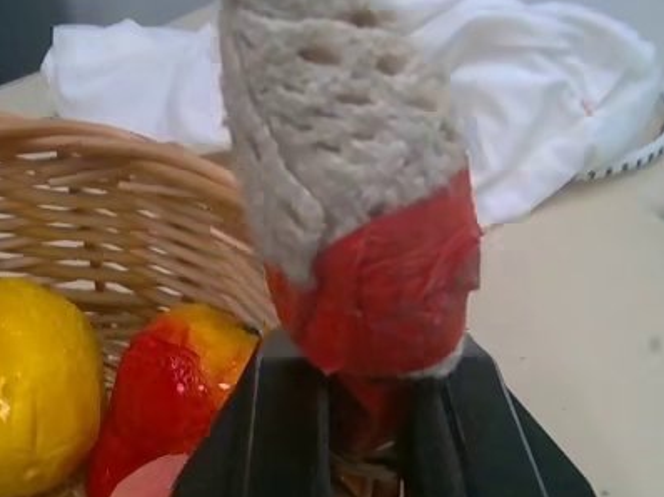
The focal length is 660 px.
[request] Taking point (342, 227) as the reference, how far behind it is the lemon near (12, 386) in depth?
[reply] 12.8 centimetres
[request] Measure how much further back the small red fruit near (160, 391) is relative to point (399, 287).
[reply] 13.1 centimetres
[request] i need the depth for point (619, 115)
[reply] 39.0 centimetres
